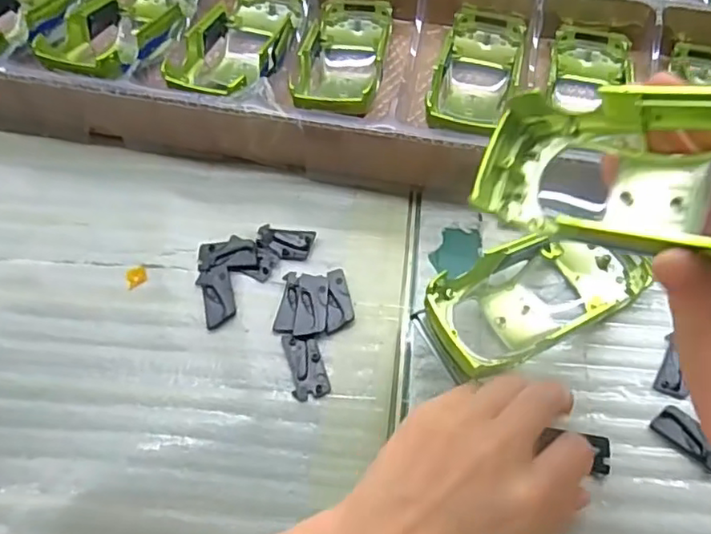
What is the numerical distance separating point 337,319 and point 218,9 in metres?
0.24

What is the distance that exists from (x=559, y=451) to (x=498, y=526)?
0.04m

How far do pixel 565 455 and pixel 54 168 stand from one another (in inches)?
13.47

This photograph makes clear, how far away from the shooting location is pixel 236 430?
1.002 feet

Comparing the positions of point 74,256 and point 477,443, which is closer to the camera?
point 477,443

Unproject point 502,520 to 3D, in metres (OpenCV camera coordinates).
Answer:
(0.054, 0.088, 0.224)

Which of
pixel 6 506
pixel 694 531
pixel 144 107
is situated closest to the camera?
pixel 694 531

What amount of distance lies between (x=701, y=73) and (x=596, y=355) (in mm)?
228

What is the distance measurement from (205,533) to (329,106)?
0.731 feet

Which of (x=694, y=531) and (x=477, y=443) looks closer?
(x=477, y=443)

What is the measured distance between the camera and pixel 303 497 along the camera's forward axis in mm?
294

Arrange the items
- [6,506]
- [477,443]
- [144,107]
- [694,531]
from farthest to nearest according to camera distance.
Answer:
1. [144,107]
2. [6,506]
3. [694,531]
4. [477,443]

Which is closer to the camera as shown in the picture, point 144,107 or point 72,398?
point 72,398

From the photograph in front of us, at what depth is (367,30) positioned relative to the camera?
16.57 inches

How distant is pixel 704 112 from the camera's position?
0.604 ft

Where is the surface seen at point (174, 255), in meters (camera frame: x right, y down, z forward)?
(-0.103, -0.010, 0.355)

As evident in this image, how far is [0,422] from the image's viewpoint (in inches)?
12.70

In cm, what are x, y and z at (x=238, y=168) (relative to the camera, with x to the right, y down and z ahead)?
(-7.3, -6.6, 37.9)

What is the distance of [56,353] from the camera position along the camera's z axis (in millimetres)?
332

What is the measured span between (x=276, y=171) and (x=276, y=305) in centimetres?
9.2

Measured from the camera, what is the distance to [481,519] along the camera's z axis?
22.4 centimetres

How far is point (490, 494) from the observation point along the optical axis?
0.738 ft

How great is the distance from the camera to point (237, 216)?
14.20 inches
